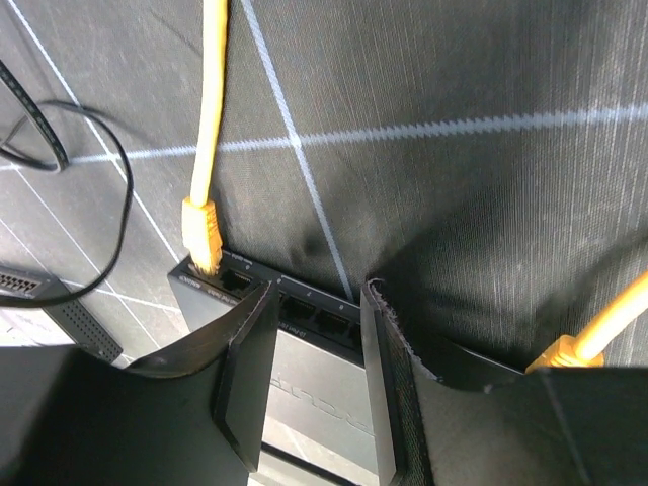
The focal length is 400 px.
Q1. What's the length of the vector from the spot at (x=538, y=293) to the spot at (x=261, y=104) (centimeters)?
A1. 9.9

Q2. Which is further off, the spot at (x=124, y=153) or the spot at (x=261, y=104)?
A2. spot at (x=124, y=153)

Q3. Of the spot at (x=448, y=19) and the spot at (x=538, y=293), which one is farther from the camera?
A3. spot at (x=538, y=293)

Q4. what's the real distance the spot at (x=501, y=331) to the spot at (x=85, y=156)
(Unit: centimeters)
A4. 19.5

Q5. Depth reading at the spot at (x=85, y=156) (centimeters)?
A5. 18.7

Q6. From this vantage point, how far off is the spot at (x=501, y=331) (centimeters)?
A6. 13.1

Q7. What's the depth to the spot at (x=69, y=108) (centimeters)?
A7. 16.4

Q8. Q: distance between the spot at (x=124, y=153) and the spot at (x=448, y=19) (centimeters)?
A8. 14.2

